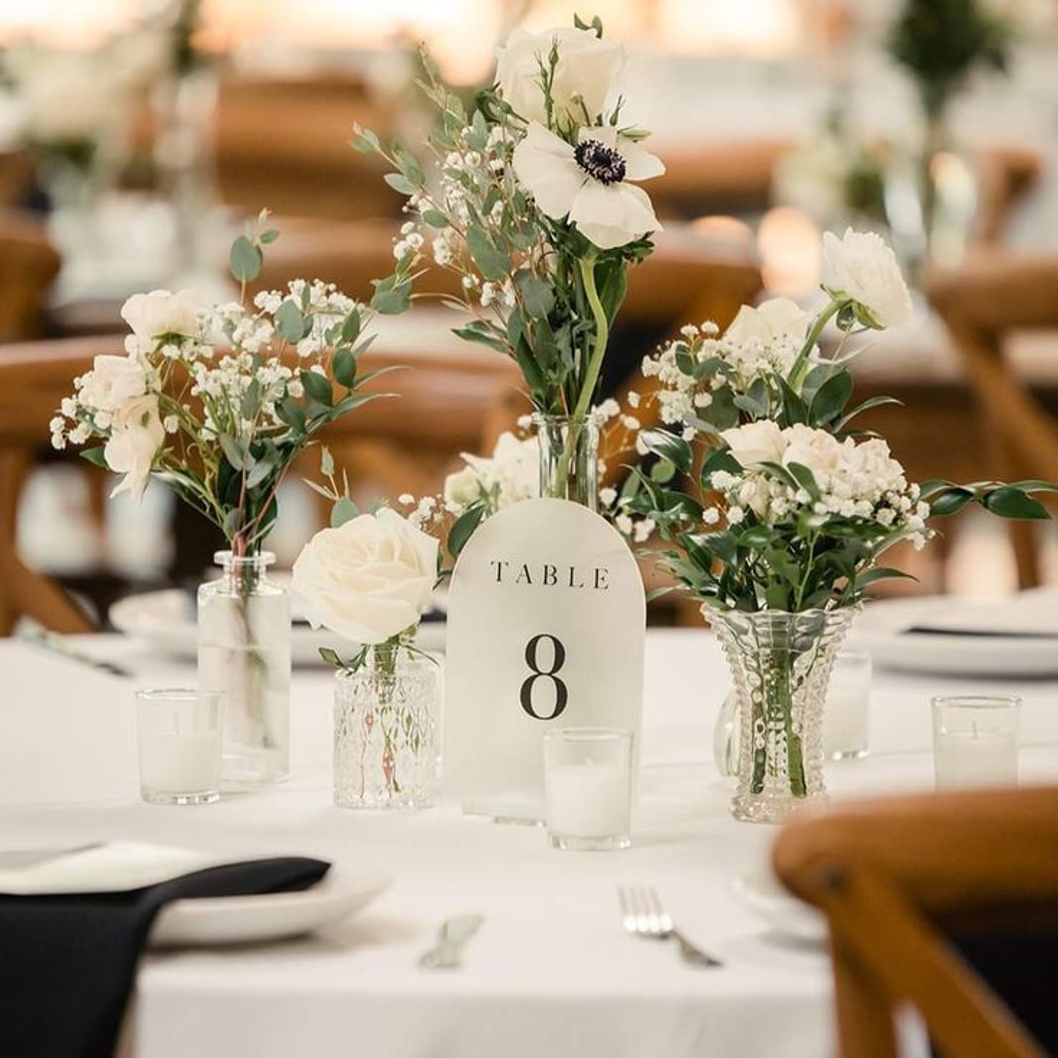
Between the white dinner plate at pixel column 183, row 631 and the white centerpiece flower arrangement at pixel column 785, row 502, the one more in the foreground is the white centerpiece flower arrangement.
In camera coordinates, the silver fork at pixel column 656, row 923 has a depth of 1.4 meters.
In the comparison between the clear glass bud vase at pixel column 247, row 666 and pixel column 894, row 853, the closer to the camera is pixel column 894, row 853.
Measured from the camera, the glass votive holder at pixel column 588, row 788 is 1.5 meters away.
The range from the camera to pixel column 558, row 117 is 1.6 meters.
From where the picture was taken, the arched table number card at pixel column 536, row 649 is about 1.6 meters away.
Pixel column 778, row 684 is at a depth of 1.6 meters.
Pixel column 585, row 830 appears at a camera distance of 1.5 meters.
